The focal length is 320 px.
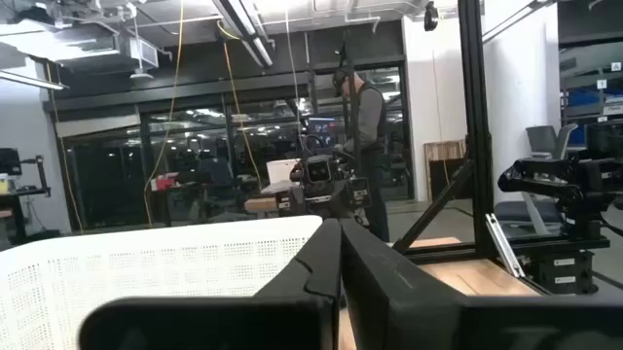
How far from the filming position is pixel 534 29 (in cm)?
421.9

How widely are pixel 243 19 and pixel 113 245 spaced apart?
3242 mm

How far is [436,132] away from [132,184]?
4770 mm

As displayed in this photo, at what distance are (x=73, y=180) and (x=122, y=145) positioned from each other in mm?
910

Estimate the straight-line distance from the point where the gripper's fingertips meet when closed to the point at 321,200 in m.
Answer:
0.48

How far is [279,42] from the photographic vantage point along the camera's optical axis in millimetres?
4925

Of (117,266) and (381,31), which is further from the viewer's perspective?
(381,31)

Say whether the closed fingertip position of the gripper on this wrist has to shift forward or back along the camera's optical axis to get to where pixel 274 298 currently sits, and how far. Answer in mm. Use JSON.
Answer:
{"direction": "back", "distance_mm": 74}

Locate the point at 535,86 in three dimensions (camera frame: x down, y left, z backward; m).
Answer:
(-1.268, -3.055, -4.284)

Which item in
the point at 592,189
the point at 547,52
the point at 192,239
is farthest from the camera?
the point at 547,52

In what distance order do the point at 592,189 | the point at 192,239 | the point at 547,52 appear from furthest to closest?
the point at 547,52 > the point at 592,189 > the point at 192,239

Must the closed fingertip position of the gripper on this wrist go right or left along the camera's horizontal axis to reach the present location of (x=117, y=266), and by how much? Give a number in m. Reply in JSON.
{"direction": "left", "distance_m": 0.257}

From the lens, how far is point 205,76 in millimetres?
4893

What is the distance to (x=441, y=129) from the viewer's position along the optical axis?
4935 mm

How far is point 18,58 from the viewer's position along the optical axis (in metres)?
4.12

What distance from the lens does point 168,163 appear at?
190.75 inches

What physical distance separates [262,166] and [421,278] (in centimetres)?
491.3

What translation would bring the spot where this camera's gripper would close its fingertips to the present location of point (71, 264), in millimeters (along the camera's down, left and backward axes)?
(90, 314, -283)

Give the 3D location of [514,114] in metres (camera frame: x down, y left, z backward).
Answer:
(-0.911, -2.856, -4.440)

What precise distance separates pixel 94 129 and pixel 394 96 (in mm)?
4676

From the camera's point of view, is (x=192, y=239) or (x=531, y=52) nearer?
(x=192, y=239)

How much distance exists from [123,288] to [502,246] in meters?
0.73

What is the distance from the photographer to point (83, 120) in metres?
4.79

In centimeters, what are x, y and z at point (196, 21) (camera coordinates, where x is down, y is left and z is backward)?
(-221.6, 166.0, -442.8)

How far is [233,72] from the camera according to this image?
193.11 inches

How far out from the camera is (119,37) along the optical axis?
413.6 cm

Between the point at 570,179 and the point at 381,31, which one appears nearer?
the point at 570,179
